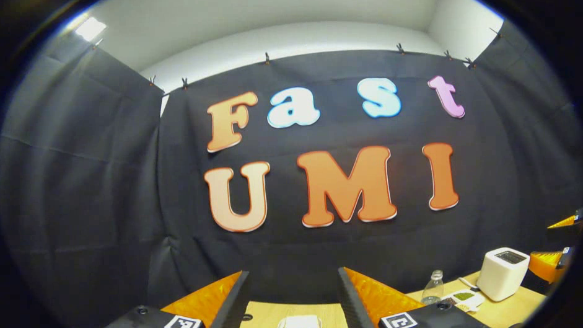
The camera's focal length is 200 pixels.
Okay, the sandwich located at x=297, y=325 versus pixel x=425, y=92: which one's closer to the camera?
The sandwich located at x=297, y=325.
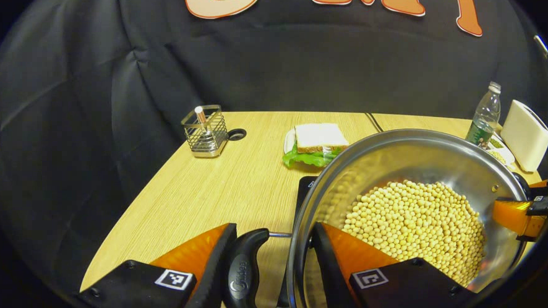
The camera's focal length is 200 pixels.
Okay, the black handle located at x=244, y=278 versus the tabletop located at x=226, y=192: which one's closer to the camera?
The black handle.
